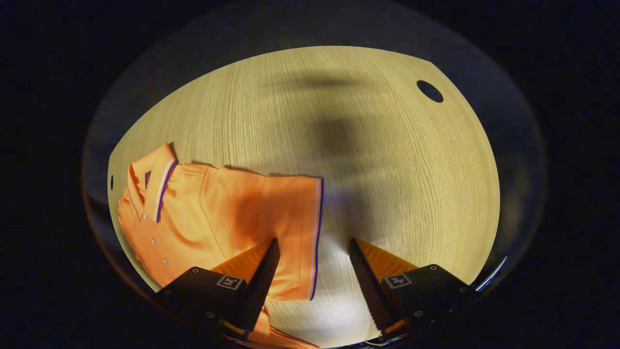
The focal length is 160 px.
camera range to the spot at pixel <369, 230> - 13 centimeters
nearest pick (the spot at pixel <336, 77>, the spot at pixel <289, 265>) - the spot at pixel <289, 265>
the spot at pixel <405, 142> z-depth - 14 centimeters
